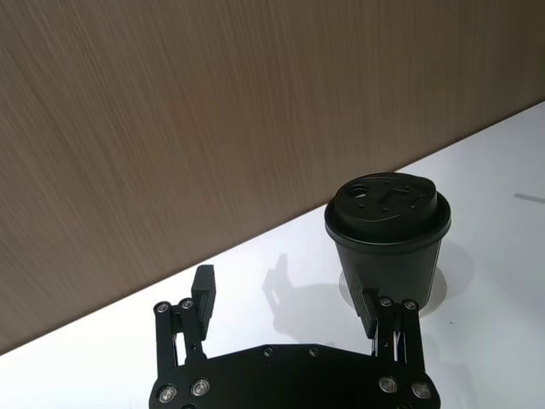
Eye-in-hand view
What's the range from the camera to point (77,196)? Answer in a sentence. From where the picture was taken, point (77,196) is about 31.8 centimeters away.
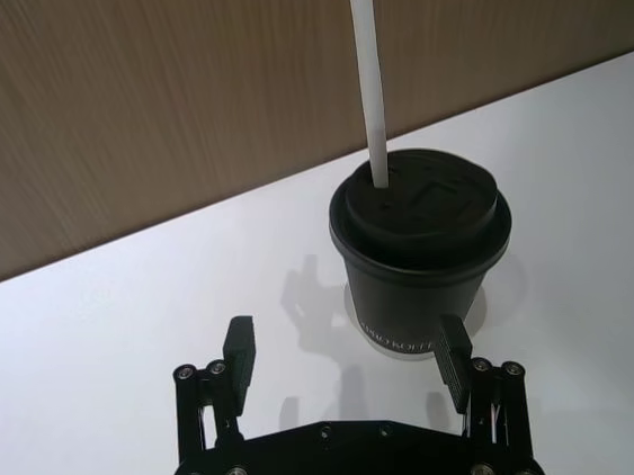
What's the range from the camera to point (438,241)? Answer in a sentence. From where the picture was taken, point (438,241) is about 20.0 centimeters away.
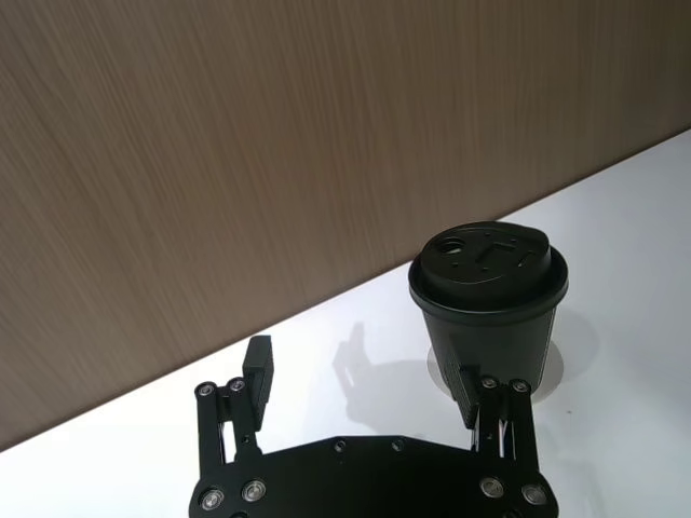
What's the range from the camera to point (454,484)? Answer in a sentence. From where the picture was taken, point (454,484) is about 11.3 centimeters away.
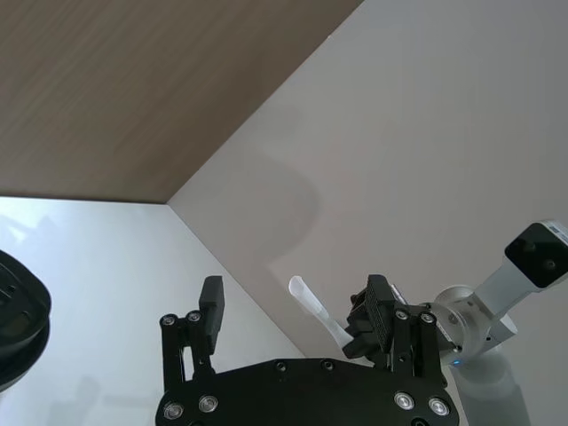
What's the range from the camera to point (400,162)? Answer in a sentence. From where the picture was taken, point (400,162) is about 66.1 centimeters away.
